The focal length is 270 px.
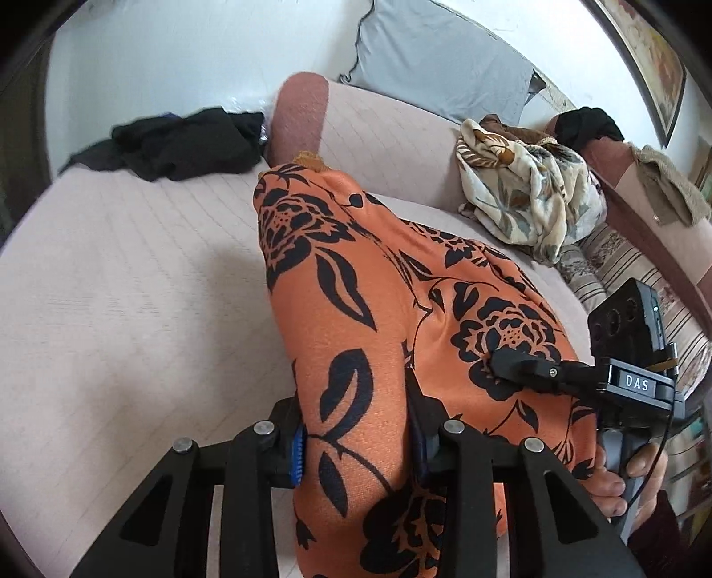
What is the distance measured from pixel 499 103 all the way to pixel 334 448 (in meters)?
0.94

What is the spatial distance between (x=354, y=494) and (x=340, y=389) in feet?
0.11

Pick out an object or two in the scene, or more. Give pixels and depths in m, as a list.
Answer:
- orange cloth (383, 311): 0.100 m
- black garment (178, 145): 0.324 m
- sofa (134, 276): 0.208 m

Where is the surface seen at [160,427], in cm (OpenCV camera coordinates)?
(-13.6, 8.7, 14.1)

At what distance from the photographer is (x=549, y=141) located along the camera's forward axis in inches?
20.21

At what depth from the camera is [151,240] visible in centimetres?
24.3

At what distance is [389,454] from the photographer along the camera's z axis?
7.2 centimetres

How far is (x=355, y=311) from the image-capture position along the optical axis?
0.314 ft

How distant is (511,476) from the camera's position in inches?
2.37

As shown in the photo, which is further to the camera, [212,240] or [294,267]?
[212,240]

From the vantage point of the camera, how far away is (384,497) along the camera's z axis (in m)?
0.07

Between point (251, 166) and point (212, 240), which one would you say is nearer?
point (212, 240)

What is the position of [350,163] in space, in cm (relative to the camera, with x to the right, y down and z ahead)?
(-1.0, -29.4, 52.0)

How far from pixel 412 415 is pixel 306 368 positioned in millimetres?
38

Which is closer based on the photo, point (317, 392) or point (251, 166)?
point (317, 392)

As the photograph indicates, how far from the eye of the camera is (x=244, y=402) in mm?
178

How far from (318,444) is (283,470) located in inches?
0.55

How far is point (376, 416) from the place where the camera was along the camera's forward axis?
78mm
